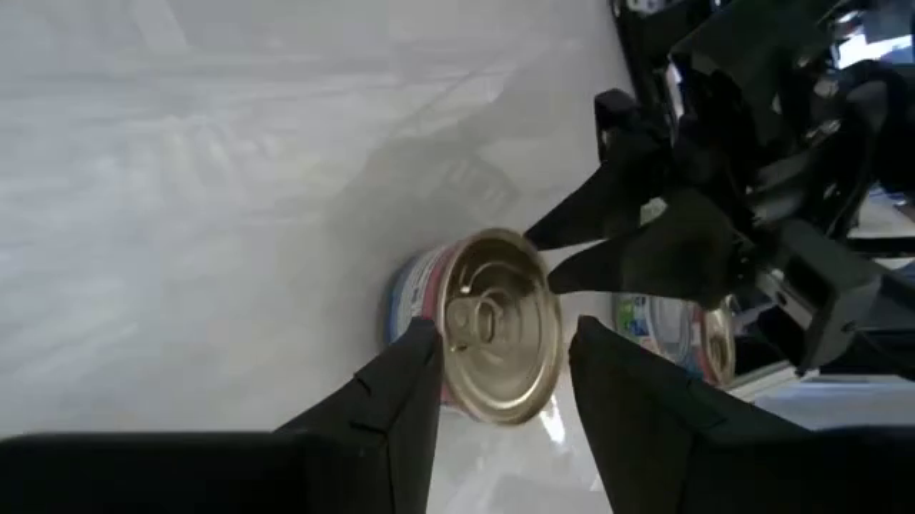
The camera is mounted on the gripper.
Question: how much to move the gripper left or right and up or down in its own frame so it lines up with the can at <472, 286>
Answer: The gripper should go 0.2 inches to the left and 0.8 inches down.

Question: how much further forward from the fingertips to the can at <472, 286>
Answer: Approximately 3.2 inches.

